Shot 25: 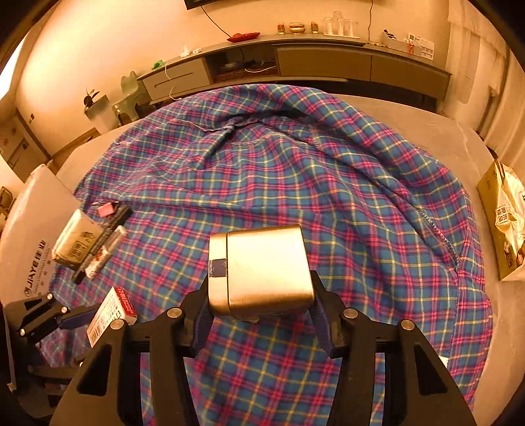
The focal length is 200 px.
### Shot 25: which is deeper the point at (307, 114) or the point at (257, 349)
The point at (307, 114).

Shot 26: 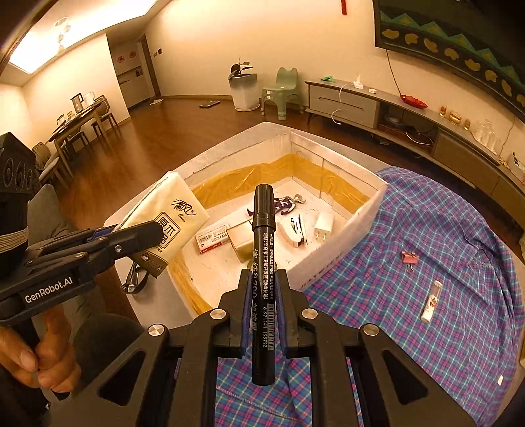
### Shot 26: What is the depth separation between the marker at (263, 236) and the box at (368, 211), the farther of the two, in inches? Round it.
4 inches.

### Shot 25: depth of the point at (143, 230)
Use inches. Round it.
8 inches.

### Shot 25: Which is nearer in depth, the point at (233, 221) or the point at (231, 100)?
The point at (233, 221).

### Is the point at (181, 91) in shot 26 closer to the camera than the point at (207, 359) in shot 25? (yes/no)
No.

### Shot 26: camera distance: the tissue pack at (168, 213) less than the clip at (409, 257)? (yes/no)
Yes.

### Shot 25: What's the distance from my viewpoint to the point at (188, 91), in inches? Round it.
48 inches.

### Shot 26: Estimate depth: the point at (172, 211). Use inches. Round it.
6 inches.

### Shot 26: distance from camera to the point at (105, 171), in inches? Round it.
69 inches.

